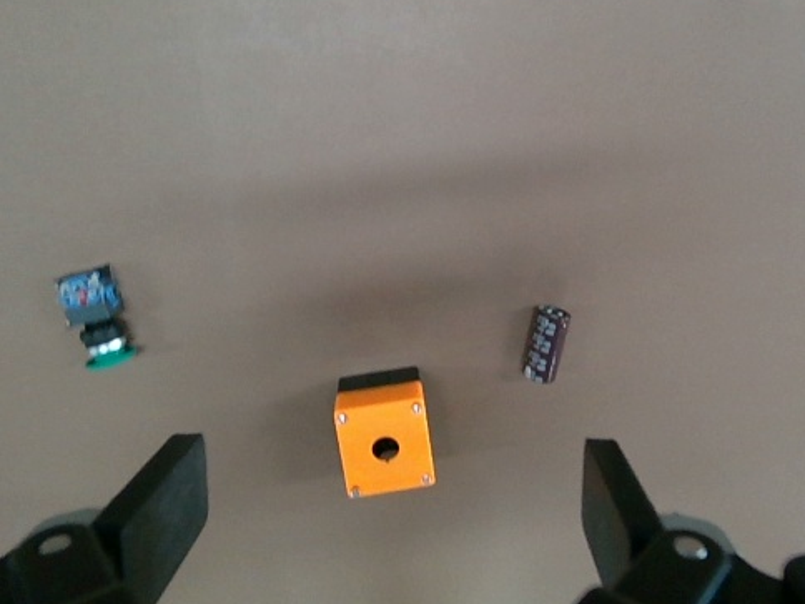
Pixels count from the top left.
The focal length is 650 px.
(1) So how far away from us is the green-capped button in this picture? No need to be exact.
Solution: 500 mm from the camera.
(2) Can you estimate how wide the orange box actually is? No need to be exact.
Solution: Best guess: 75 mm.
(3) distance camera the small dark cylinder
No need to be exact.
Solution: Roughly 550 mm from the viewpoint.
